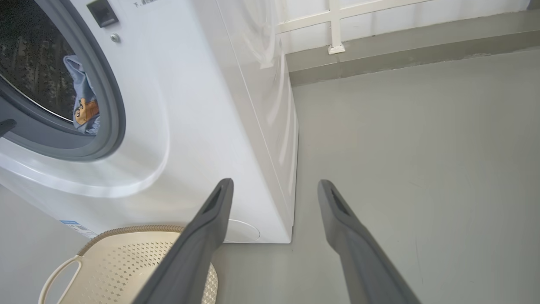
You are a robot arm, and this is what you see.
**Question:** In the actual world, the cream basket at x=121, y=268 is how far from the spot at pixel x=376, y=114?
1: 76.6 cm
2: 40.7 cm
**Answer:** 1: 76.6 cm

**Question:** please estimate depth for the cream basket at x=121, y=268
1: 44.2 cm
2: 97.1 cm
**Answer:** 1: 44.2 cm

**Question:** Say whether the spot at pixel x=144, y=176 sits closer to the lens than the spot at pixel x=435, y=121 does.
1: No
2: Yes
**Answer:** 2: Yes

